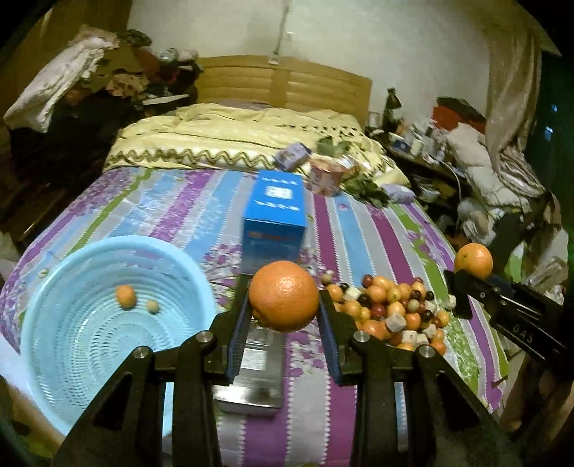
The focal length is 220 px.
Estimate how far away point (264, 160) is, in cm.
80.1
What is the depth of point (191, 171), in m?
0.767
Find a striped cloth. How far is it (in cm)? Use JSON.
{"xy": [194, 209], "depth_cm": 58.8}
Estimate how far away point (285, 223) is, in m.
0.276
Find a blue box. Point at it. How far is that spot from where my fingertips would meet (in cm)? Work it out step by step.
Where the fingertips would meet: pixel (286, 297), depth ≈ 13.1 cm
Blue box: pixel (273, 218), depth ≈ 27.9 cm
Forward = object depth − fingertip depth = 27.9 − 13.1 = 14.8 cm
Right of the fingertips ≈ -1.6 cm
Down from the fingertips ≈ -6.2 cm
Straight-line distance = √(forward² + right² + down²) = √(14.8² + (-1.6)² + (-6.2)²) = 16.1 cm
